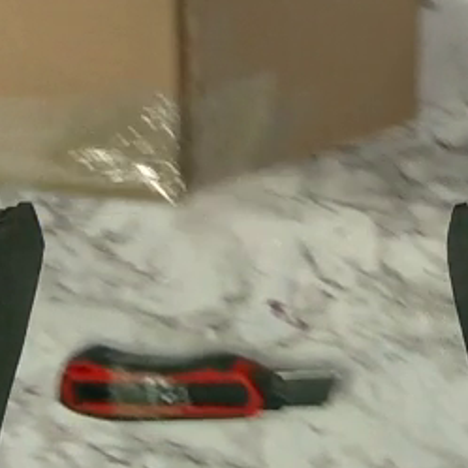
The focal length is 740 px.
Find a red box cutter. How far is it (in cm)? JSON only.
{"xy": [106, 382], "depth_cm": 41.9}
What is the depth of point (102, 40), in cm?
18.4
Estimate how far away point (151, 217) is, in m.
0.414
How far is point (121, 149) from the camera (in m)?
0.184
